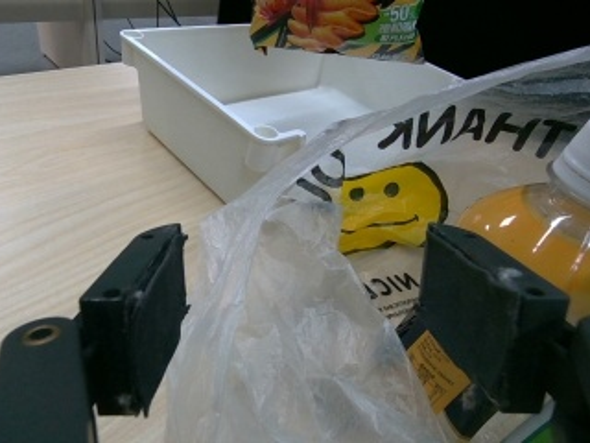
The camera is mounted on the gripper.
Along the camera's viewing axis, how much farther is point (x=141, y=205) than point (x=63, y=407)?
24.2 cm.

How far does point (x=303, y=257) lie from the point of view of this shot?
20.3 cm.

Of point (x=406, y=202) and point (x=506, y=87), which sits deeper in the scene?
Point (x=406, y=202).

Not the pixel distance, the real one: how far is point (x=587, y=109) from point (x=303, y=257)?
19.3 cm.

Check whether point (x=163, y=323) lies at a greater depth than point (x=587, y=109). Reply YES or NO.
NO.

